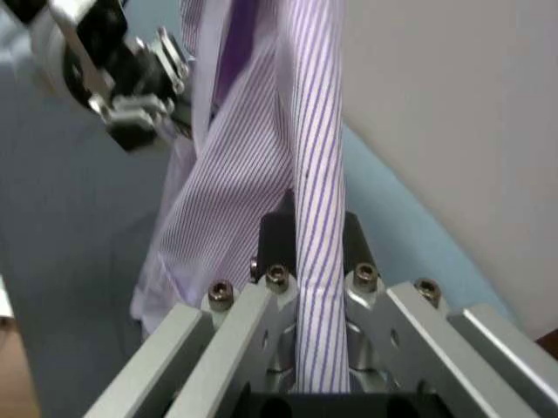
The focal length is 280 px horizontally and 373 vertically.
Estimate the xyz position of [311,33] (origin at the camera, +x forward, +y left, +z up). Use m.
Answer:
(0.105, -0.013, 0.050)

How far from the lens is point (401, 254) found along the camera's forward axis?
1.991ft

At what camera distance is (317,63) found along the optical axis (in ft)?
0.34

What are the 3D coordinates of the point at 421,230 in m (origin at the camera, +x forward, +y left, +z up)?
(0.631, -0.327, -0.032)

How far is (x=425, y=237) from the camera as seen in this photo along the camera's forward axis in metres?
0.62

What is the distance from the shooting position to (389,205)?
649 millimetres

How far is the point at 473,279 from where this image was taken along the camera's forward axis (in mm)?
585

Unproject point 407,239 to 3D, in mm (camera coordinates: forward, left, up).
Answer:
(621, -291, -46)

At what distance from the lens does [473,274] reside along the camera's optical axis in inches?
23.05

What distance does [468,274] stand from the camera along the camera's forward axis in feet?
1.92

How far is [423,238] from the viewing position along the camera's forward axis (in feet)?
2.04

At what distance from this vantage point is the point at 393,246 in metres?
0.61
